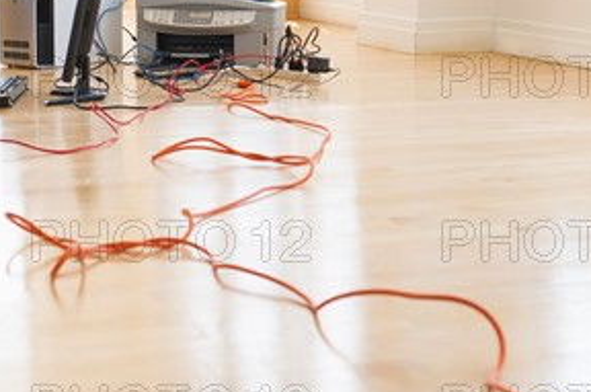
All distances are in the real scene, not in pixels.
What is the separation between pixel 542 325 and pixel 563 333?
0.04 metres

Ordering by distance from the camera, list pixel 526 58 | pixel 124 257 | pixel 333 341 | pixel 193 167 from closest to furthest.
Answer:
pixel 333 341 → pixel 124 257 → pixel 193 167 → pixel 526 58

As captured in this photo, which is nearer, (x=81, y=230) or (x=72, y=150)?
(x=81, y=230)

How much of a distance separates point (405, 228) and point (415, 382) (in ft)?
2.34

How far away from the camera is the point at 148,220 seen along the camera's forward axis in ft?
7.21

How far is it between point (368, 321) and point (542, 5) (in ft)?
10.2

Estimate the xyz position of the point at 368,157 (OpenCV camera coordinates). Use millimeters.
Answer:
(147, -79, 2802)

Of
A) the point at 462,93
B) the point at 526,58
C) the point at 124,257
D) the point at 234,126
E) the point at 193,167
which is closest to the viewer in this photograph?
the point at 124,257

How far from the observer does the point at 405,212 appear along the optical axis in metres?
2.30

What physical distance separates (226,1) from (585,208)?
190cm

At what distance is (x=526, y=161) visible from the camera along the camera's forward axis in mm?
2803

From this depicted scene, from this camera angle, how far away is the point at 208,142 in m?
2.89

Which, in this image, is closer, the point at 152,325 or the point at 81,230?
the point at 152,325

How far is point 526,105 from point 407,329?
6.50 feet

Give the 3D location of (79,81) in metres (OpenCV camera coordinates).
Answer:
(-0.54, -0.29, 3.45)

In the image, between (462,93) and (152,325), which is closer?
(152,325)

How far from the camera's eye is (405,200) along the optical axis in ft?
7.87

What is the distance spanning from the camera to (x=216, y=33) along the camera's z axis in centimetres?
404

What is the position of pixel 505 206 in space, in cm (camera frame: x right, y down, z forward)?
(36, 2, 237)

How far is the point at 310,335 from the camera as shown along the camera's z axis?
1.64 m

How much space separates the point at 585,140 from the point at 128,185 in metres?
1.11

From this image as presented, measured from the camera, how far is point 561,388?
1.48m

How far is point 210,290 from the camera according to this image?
1816mm
